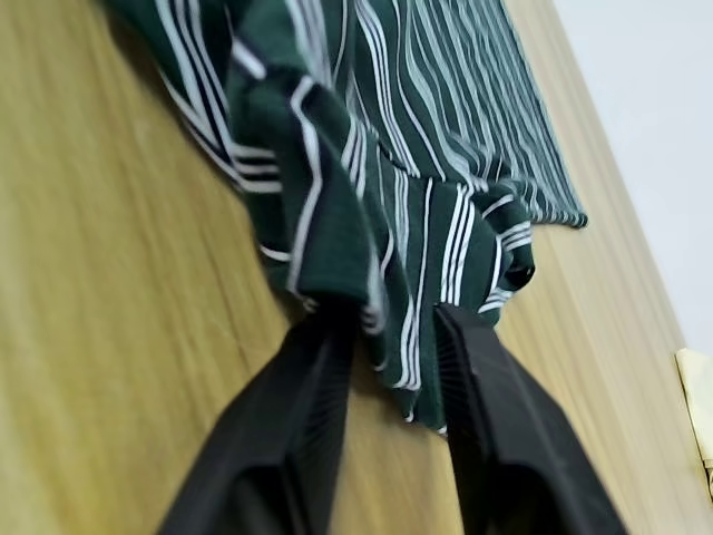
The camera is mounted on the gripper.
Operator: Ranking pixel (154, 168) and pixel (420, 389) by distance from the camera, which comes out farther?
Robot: pixel (420, 389)
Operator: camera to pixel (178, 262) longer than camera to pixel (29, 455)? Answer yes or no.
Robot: yes
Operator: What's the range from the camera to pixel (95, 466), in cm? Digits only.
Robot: 6.7
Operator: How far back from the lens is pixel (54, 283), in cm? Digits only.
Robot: 7.0
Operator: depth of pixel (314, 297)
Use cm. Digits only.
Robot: 8.1
